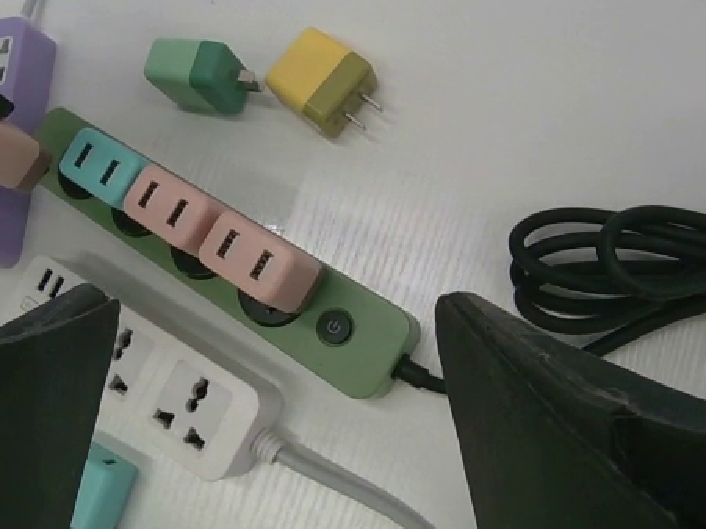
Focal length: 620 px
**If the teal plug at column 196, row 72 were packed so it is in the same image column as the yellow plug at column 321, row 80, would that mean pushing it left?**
No.

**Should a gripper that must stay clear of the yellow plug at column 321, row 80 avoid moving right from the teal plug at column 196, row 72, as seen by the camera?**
Yes.

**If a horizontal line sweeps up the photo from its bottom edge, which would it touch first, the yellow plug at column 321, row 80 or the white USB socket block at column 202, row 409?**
The white USB socket block.

